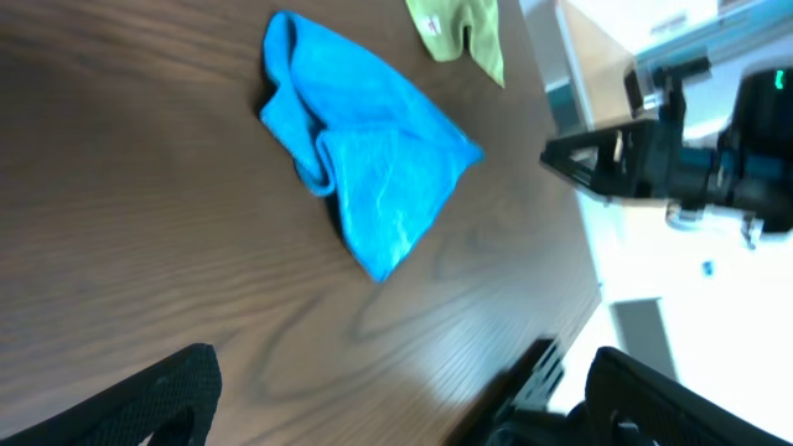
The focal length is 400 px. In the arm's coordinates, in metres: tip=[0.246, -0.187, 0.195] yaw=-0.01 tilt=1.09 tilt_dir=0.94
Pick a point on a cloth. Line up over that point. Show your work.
Cloth: at (381, 153)
Where the gripper would land: (122, 364)
Error right in the image ≈ 0.164 m
Error up in the image ≈ 0.194 m
Image right, in the arm's axes = (cos(yaw), sin(yaw)) = (cos(-0.01), sin(-0.01)) = (1.000, -0.010)
Image up, in the arm's axes = (-sin(yaw), cos(yaw)) = (0.010, 1.000)
Move = error right · image right + error up · image up = 0.164 · (1.000, -0.010) + 0.194 · (0.010, 1.000) = (0.166, 0.192) m
Target = tip + move = (0.246, -0.187) + (0.166, 0.192) = (0.412, 0.005) m
Distance to move = √(0.166² + 0.192²) = 0.254 m
Lined up before moving (within 0.02 m)? 0.254 ≥ 0.02, so no
